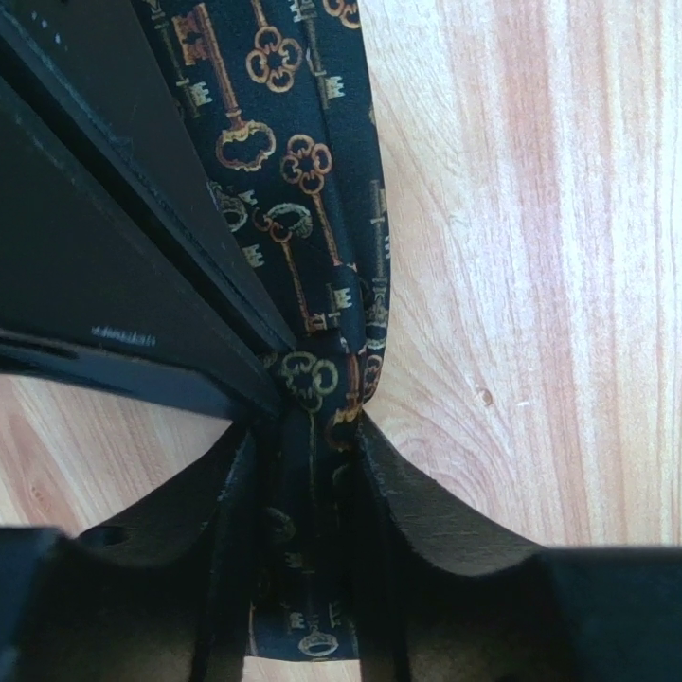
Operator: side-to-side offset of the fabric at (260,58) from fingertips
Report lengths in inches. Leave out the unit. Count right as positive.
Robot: -0.4
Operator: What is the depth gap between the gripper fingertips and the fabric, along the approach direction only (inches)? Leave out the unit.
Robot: 1.5
